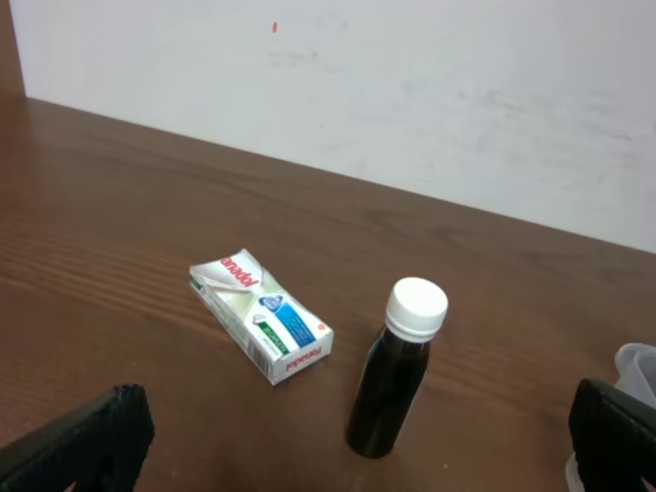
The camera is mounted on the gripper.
Which item is bigger in physical size, the smooth white Panadol packet @ <282, 335> or the white cap @ <418, 299>?

smooth white Panadol packet

Consider the white cap @ <418, 299>. Is the smooth white Panadol packet @ <282, 335> to its right or its left in the image?

left

